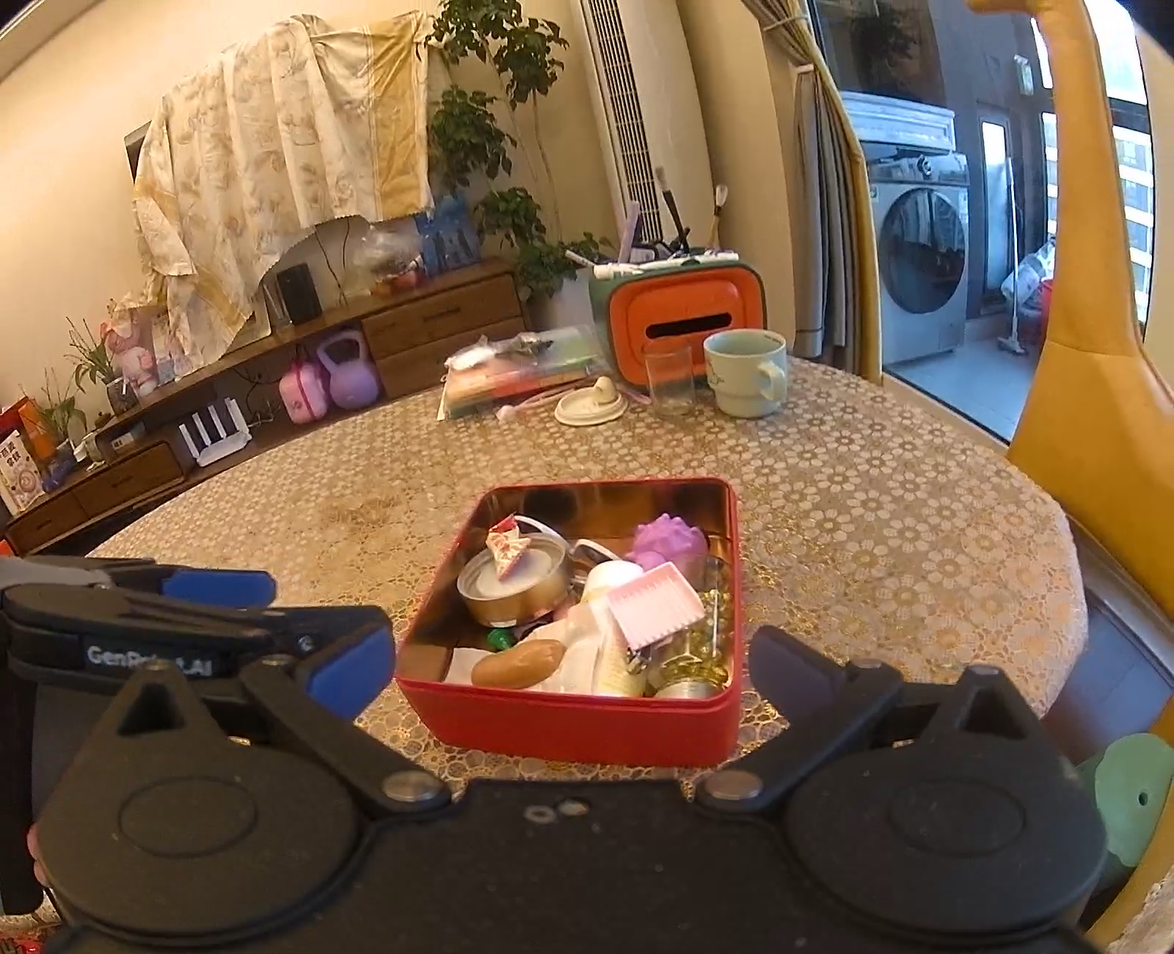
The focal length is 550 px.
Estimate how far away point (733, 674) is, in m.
0.23
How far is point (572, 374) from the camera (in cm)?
67.5
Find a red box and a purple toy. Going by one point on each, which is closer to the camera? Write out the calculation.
Red box: at (552, 726), depth ~ 25.9 cm
Purple toy: at (662, 541), depth ~ 33.8 cm
Depths: 25.9 < 33.8
Closer to the camera: red box
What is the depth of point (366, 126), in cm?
143.7
